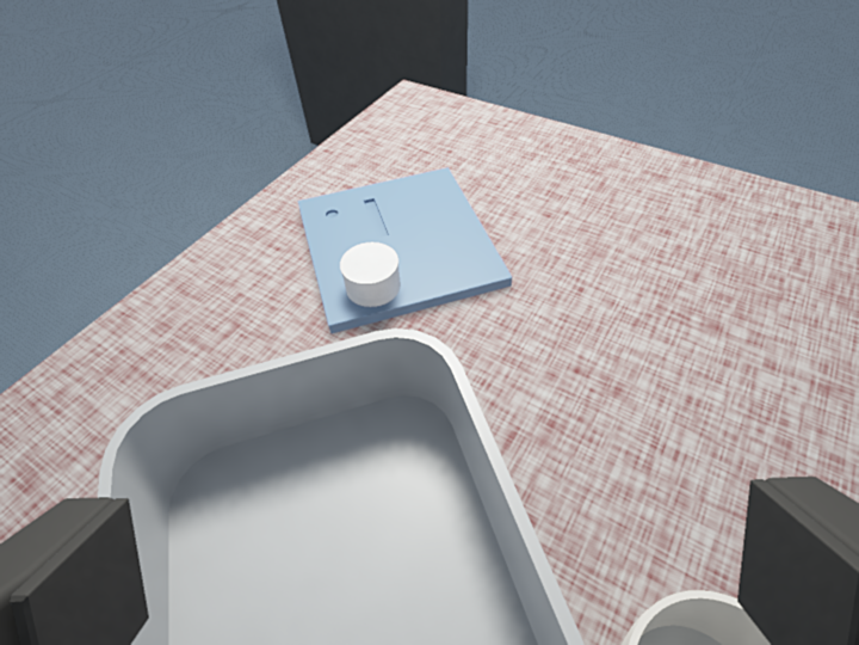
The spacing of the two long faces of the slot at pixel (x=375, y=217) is 1.1 cm.
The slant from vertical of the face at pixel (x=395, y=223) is 90°.
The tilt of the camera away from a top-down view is 39°.
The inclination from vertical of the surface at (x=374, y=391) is 0°.
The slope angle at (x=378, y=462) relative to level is 0°.
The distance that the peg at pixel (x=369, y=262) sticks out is 2.7 cm.
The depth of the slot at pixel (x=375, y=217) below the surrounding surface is 0.4 cm.
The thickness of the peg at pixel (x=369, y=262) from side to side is 4.6 cm.
